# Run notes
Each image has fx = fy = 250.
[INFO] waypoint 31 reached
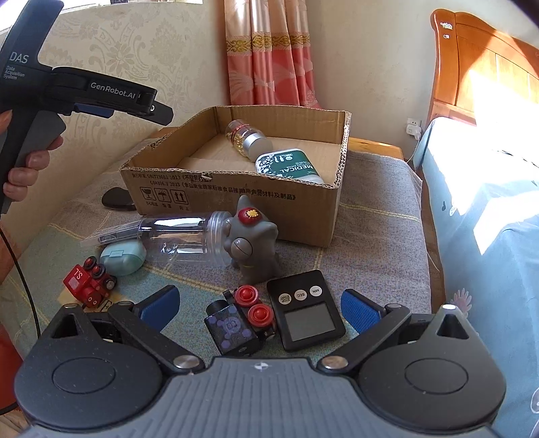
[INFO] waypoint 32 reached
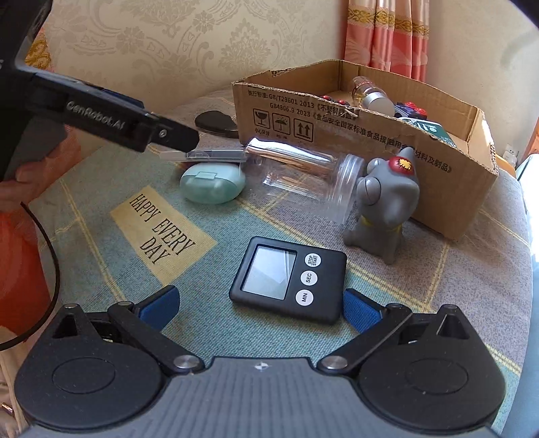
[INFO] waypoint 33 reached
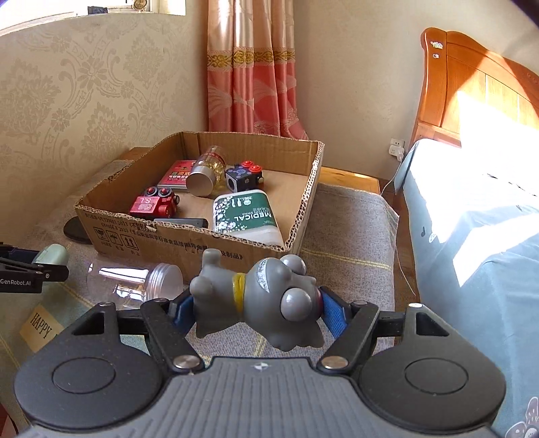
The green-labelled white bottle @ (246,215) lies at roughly 24.8 cm from the camera.
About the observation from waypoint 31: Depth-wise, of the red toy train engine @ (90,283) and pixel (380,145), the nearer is the red toy train engine @ (90,283).
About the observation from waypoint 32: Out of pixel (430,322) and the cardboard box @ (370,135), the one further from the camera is the cardboard box @ (370,135).
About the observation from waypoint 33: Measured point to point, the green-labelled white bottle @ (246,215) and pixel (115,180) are 19.8 cm apart.
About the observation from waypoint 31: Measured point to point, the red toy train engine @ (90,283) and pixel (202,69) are 76.0 cm apart.
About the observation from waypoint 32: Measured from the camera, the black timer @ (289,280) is 15.7 cm away.
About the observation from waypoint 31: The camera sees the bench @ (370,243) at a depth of 26.0 cm.
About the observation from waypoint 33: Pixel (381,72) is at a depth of 103.0 cm.
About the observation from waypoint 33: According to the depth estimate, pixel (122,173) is 30.7 cm from the camera.
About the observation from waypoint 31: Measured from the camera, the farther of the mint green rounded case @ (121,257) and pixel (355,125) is pixel (355,125).
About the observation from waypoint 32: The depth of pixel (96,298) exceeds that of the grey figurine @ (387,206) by 2.8 cm.
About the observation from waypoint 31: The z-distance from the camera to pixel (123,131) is 48.1 cm.
